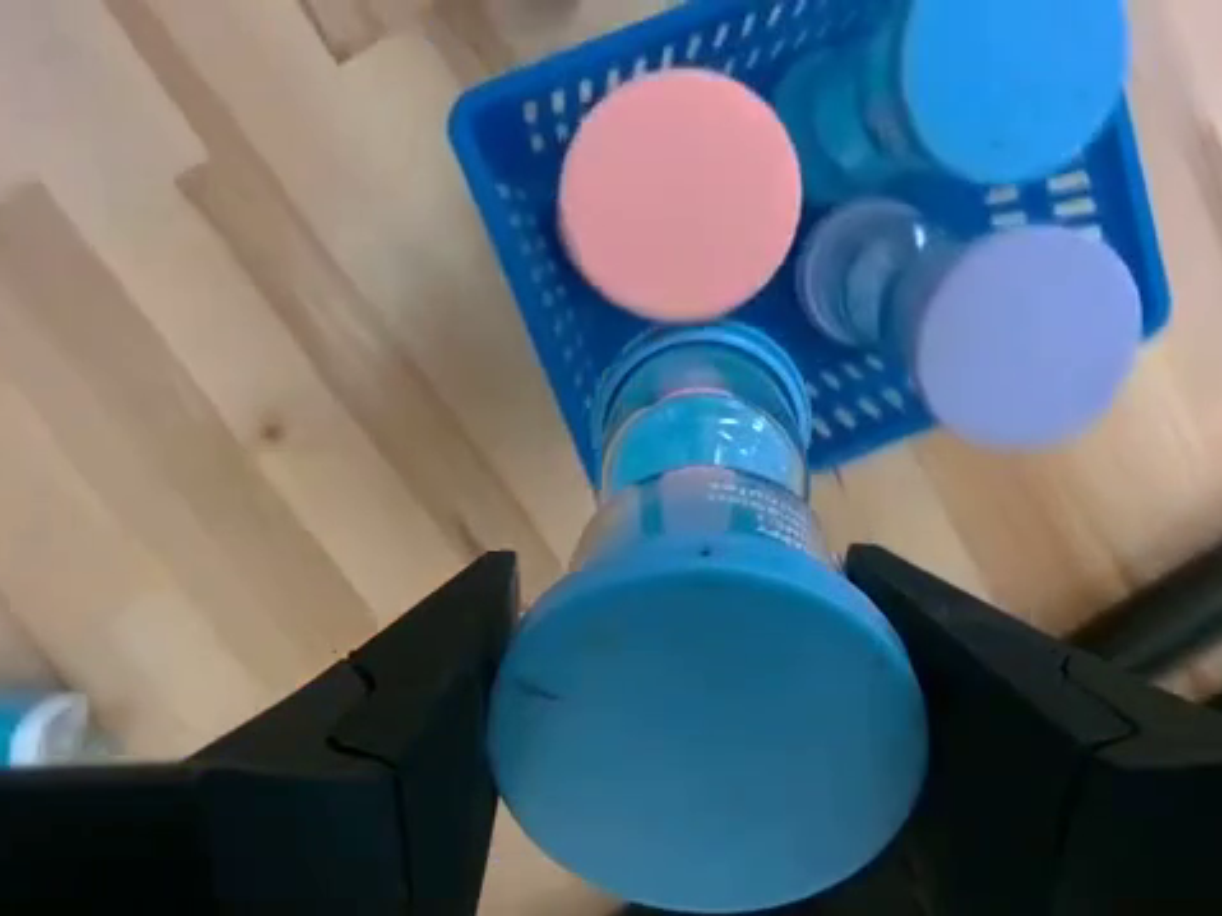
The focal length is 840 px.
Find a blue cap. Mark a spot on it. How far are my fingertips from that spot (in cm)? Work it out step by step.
Where the fingertips would meet: at (698, 593), depth ~ 10.9 cm
Blue cap: at (710, 728), depth ~ 8.0 cm
Ahead = object depth - fingertip depth = 8.0 - 10.9 = -2.9 cm
Right of the fingertips ~ -0.2 cm
Down from the fingertips ~ 0.8 cm
Total distance = sqrt(ahead**2 + right**2 + down**2) = sqrt((-2.9)**2 + (-0.2)**2 + 0.8**2) = 3.0 cm
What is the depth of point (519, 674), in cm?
8.0
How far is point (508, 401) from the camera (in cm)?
25.5
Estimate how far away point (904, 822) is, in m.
0.087
